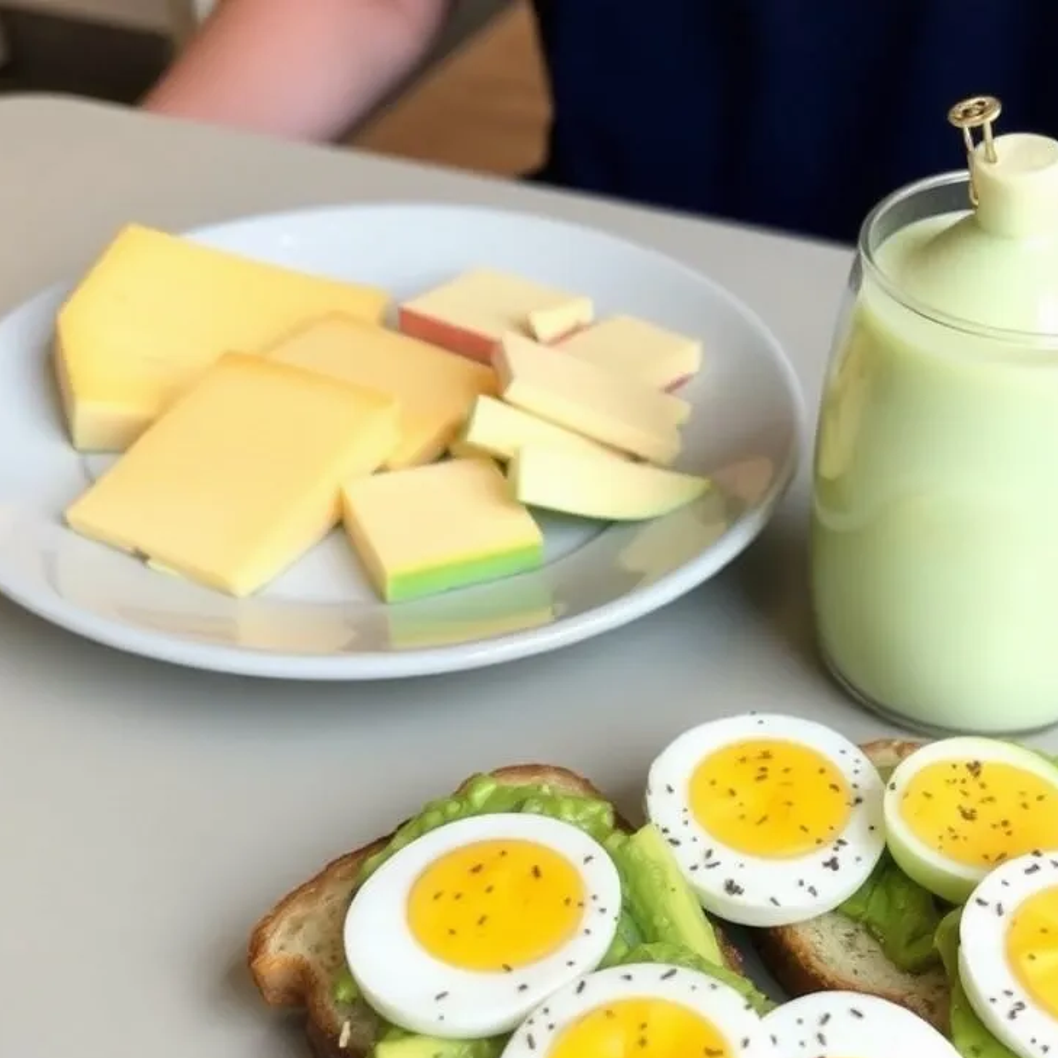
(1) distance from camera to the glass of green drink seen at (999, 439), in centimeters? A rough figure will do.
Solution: 46 cm
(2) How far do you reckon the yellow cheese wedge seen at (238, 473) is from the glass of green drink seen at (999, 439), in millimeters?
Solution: 182 mm
